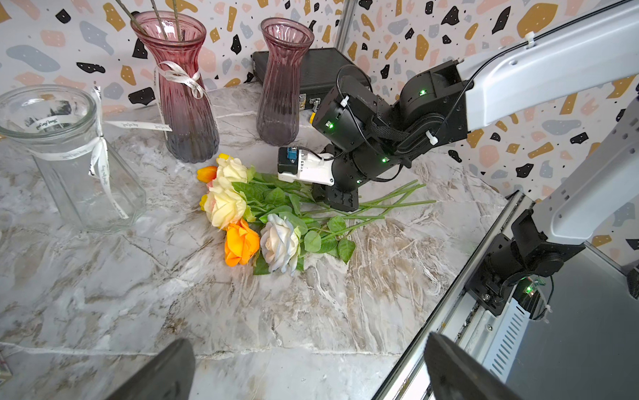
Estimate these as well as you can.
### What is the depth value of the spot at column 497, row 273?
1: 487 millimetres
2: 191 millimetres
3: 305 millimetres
1

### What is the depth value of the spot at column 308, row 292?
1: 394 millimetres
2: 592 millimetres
1

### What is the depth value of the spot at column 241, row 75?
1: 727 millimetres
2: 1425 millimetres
1

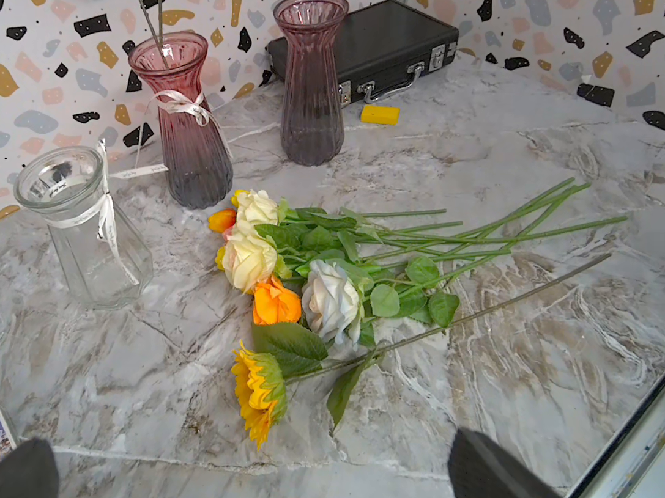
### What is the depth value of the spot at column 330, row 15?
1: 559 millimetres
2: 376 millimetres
1

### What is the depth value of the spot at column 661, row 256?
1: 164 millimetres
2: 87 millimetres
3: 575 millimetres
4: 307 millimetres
3

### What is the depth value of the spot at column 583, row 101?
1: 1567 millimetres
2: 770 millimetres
2

